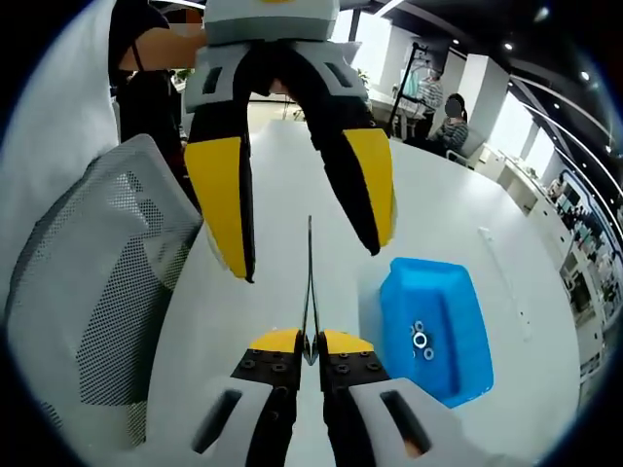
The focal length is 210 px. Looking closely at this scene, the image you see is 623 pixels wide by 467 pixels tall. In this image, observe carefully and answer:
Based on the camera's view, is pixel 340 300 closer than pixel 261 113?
Yes

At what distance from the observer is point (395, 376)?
0.151 m

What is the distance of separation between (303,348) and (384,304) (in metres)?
0.148

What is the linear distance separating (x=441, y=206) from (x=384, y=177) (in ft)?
1.410

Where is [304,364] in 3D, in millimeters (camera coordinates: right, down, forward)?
(-8, 122, 172)

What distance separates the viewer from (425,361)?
0.584ft

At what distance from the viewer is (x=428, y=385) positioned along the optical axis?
15.7 centimetres

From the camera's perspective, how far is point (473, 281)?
0.270 meters

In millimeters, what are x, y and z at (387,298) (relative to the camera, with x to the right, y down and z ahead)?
(83, 67, 211)

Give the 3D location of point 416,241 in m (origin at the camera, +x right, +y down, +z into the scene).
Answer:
(0.172, 0.006, 0.312)

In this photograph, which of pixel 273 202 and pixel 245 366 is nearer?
pixel 245 366

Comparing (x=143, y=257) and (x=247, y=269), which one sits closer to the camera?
(x=247, y=269)

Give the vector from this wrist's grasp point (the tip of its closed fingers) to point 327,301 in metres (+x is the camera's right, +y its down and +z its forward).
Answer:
(0.013, 0.009, 0.097)

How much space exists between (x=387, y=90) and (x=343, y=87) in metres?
4.266

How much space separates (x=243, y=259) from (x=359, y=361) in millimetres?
62

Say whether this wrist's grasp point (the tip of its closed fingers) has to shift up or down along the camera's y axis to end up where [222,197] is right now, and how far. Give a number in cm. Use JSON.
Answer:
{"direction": "up", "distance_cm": 7.5}

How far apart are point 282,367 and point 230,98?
0.353ft

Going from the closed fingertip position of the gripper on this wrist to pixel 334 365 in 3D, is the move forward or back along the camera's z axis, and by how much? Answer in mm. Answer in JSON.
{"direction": "back", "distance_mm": 54}

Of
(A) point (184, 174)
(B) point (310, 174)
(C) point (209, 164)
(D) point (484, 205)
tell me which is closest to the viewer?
(C) point (209, 164)

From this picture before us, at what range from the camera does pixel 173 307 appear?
0.182 metres

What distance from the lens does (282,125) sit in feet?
1.951

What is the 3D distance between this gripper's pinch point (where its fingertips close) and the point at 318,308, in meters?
0.091

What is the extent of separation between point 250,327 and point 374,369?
0.514 feet

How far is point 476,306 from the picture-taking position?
0.179 m

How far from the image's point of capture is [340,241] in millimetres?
286

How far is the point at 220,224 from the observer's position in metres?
0.062

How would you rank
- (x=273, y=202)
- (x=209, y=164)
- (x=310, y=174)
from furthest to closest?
(x=310, y=174), (x=273, y=202), (x=209, y=164)
